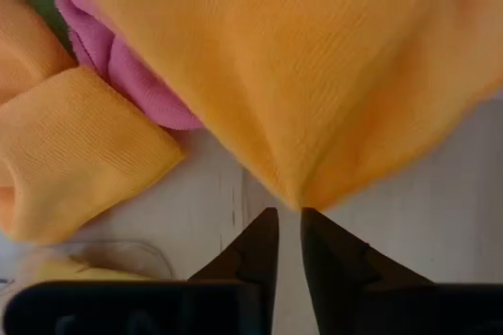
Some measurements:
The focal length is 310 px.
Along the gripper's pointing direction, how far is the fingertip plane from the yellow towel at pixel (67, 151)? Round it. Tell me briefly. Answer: About 0.07 meters.
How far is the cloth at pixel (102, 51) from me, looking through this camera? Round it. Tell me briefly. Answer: Around 0.16 meters.
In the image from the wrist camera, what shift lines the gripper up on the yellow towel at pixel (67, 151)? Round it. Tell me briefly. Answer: Needs 0.12 meters left and 0.01 meters up to point at the yellow towel at pixel (67, 151).
